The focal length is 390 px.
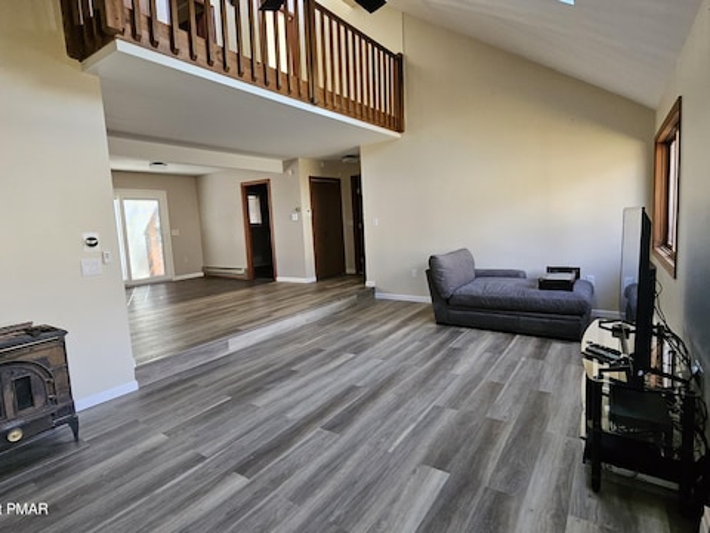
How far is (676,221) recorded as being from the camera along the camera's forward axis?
283 centimetres

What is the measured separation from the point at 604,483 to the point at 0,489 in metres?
3.03

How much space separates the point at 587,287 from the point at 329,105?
339 cm

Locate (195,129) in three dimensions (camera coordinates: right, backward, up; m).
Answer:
(-1.76, -4.36, 1.52)

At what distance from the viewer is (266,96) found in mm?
3393

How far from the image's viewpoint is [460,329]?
4379 mm

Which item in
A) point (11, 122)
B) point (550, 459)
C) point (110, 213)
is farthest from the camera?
point (110, 213)

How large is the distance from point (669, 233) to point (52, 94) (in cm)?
527

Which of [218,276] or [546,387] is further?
[218,276]

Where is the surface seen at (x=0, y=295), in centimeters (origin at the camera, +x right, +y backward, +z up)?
(-221, -247, -18)

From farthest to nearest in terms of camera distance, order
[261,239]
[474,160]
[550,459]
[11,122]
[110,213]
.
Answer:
[261,239], [474,160], [110,213], [11,122], [550,459]

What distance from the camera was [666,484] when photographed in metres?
1.78

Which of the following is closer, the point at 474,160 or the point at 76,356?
the point at 76,356

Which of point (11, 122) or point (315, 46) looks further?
point (315, 46)

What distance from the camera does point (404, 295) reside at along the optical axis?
5989mm

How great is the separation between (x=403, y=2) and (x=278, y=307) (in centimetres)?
424

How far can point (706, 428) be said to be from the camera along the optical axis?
1812 mm

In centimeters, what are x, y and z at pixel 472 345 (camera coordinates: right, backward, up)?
(117, -383, -78)

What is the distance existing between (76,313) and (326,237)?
196 inches

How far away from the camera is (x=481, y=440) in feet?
7.30

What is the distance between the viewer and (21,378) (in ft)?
7.45

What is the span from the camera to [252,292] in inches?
254

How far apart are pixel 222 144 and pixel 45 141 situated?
278 cm
